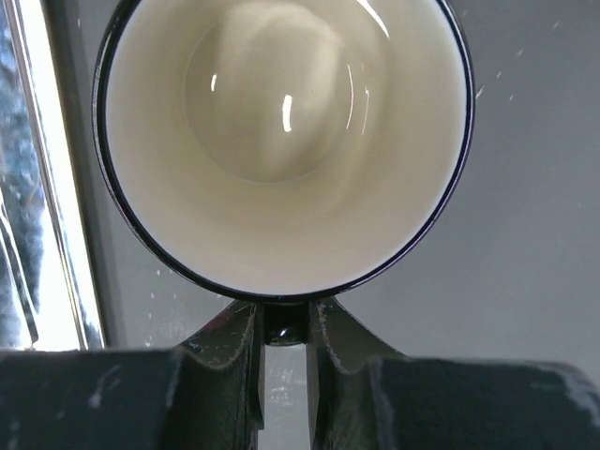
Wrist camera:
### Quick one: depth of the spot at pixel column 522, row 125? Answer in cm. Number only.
17.9

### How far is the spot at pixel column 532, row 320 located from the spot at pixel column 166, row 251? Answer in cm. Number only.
23.8

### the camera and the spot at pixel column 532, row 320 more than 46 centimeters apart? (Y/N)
N

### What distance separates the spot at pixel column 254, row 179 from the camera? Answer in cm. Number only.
16.0

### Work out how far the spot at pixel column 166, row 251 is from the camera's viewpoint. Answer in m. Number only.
0.095

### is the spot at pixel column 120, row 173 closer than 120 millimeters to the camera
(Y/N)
Y

